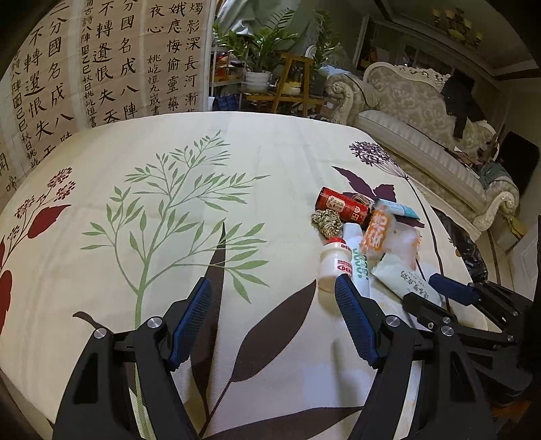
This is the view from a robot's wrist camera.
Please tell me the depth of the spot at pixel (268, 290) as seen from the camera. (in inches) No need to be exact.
Approximately 6 inches.

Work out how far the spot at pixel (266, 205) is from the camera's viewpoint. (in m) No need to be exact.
Depth: 0.20 metres.

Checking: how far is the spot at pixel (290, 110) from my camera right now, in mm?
Maybe 1233 millimetres.

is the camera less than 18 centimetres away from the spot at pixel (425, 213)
No.

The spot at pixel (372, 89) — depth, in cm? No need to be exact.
Somewhere near 150 centimetres.

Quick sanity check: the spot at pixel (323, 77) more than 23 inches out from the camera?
Yes.

